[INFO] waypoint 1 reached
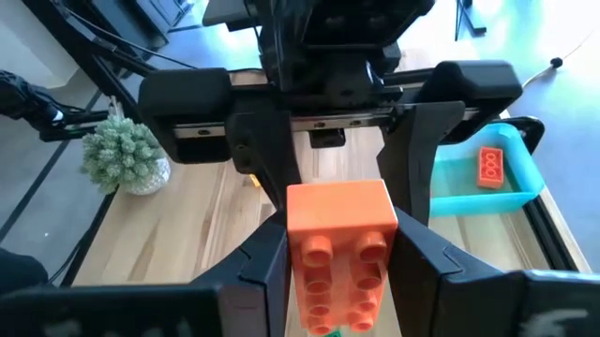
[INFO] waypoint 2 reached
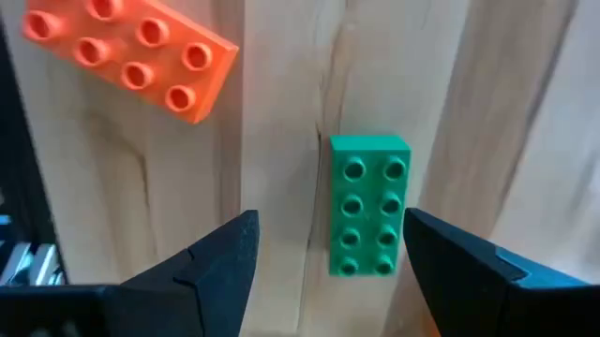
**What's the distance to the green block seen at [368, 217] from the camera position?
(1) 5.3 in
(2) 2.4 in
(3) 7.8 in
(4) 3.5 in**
1

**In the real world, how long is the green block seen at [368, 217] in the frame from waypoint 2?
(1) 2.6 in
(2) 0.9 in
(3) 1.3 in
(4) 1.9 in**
1

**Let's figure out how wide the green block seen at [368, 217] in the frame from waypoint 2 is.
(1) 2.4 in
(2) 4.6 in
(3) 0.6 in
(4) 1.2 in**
4

